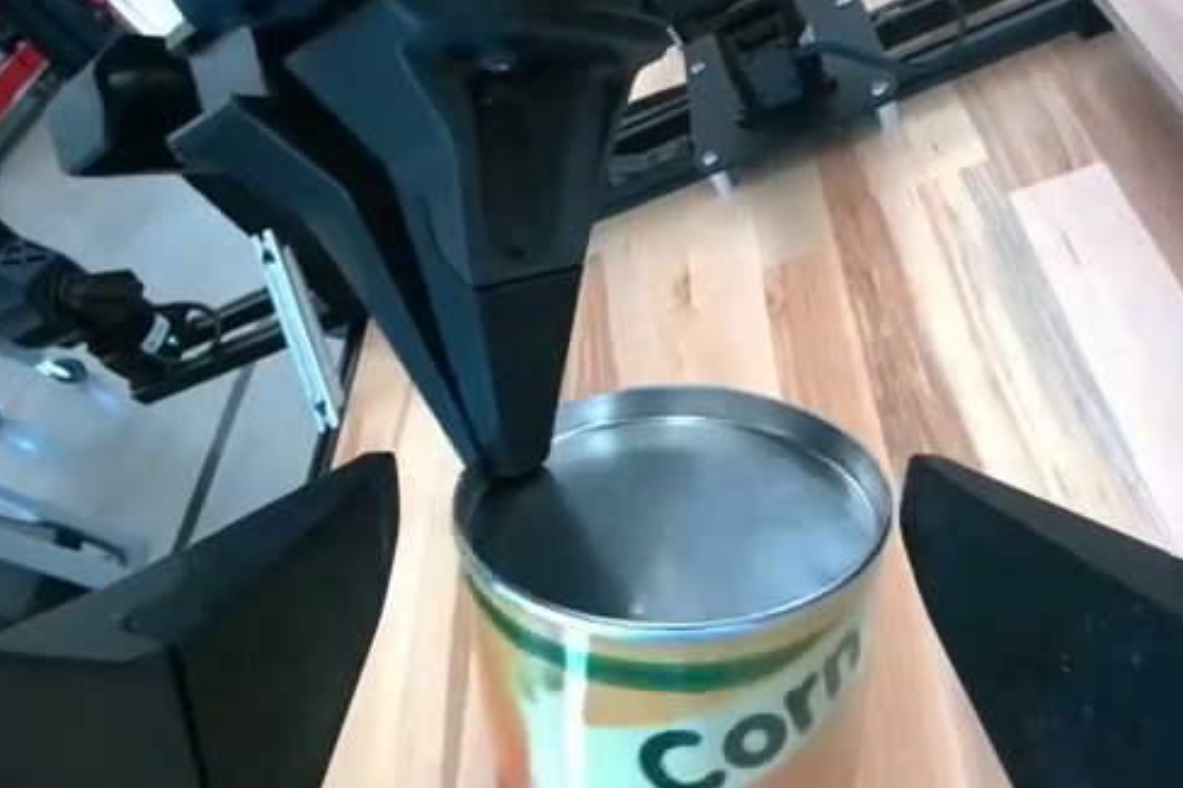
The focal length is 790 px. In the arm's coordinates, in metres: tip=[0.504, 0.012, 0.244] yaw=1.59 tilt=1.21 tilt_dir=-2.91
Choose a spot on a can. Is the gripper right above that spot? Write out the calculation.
Can: pixel (670, 561)
Spot straight below the gripper: (705, 548)
Error right in the image ≈ -0.005 m
Error up in the image ≈ -0.001 m
Image right, in the arm's axes = (cos(yaw), sin(yaw)) = (cos(1.59), sin(1.59)) = (-0.019, 1.000)
Image up, in the arm's axes = (-sin(yaw), cos(yaw)) = (-1.000, -0.019)
Move = error right × image right + error up × image up = -0.005 × (-0.019, 1.000) + (-0.001) × (-1.000, -0.019) = (0.001, -0.005) m
Target = tip + move = (0.504, 0.012) + (0.001, -0.005) = (0.505, 0.007) m
Length of the move = √(0.001² + (-0.005)²) = 0.005 m
Lined up (within 0.02 m)? 0.005 < 0.02, so yes
